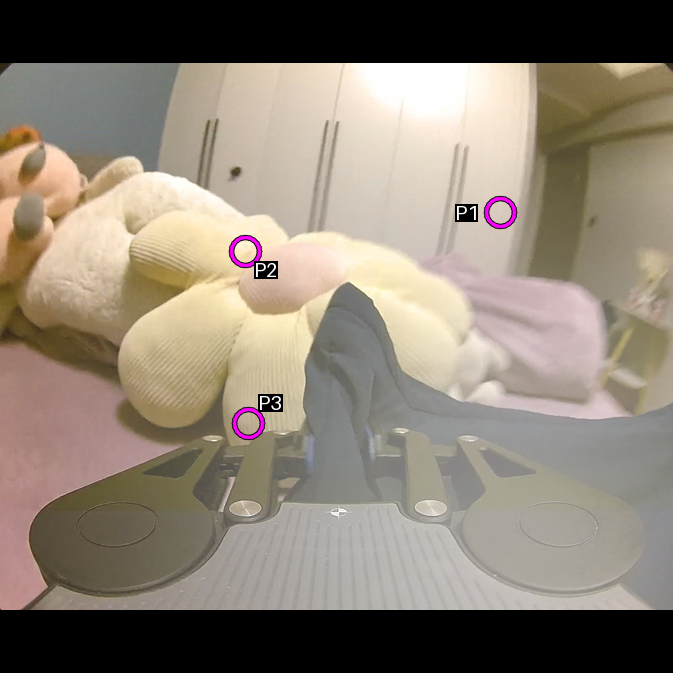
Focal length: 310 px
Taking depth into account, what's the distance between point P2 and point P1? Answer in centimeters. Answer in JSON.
{"result_cm": 182.8}
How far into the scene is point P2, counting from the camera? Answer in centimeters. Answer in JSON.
{"result_cm": 42.2}
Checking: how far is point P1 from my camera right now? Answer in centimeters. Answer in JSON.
{"result_cm": 166.6}
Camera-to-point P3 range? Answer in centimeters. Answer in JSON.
{"result_cm": 32.2}
